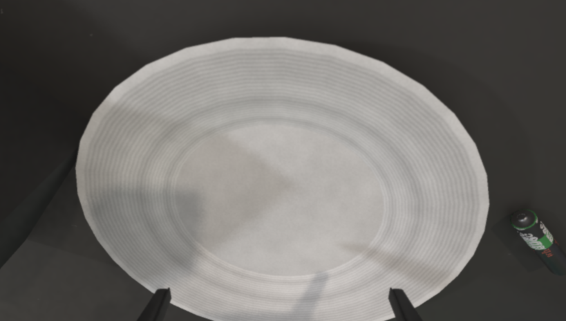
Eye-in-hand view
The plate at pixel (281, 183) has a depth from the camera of 154 millimeters.
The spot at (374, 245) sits 172 millimeters from the camera.
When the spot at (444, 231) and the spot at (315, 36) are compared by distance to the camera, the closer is the spot at (315, 36).
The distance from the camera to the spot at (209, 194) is 161 millimeters.
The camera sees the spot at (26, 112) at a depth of 127 millimeters.
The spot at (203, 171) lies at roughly 153 millimeters from the camera.
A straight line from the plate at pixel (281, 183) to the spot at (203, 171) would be 36 millimeters long.
